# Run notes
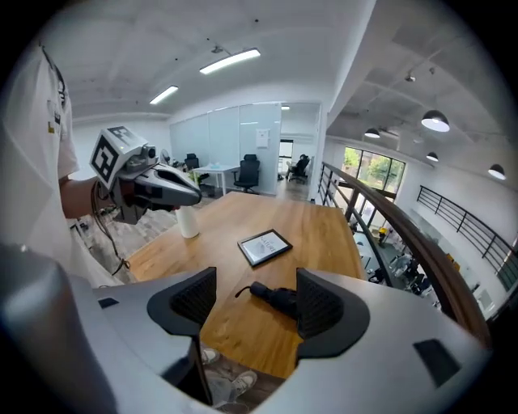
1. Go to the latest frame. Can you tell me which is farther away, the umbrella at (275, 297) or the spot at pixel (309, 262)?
spot at pixel (309, 262)
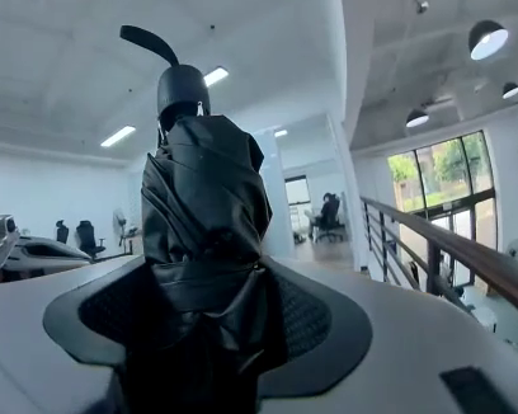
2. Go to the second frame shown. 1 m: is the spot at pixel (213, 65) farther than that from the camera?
yes
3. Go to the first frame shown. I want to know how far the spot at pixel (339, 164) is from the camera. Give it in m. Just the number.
4.84
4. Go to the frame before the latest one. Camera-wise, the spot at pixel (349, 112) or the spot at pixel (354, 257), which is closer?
spot at pixel (354, 257)
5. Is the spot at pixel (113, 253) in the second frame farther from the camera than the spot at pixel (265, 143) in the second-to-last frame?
yes
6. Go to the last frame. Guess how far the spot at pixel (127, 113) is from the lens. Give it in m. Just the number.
3.30
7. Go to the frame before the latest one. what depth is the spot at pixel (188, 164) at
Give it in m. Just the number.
3.34
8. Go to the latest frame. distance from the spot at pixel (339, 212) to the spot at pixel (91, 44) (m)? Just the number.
5.97
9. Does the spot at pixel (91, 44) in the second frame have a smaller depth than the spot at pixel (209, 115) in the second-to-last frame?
yes
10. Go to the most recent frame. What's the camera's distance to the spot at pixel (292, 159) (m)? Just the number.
5.59
